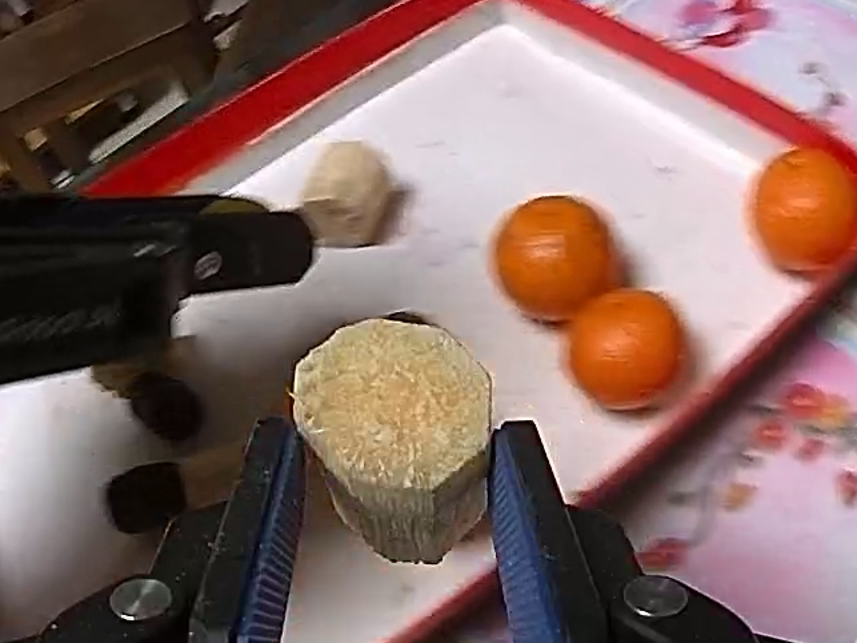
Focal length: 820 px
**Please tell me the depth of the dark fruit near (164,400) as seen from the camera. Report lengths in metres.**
0.236 metres.

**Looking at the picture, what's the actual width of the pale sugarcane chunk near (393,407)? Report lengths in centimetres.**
2.7 centimetres.

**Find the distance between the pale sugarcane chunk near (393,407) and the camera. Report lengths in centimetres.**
12.0 centimetres.

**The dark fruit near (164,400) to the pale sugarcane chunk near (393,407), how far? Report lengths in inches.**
5.4 inches.

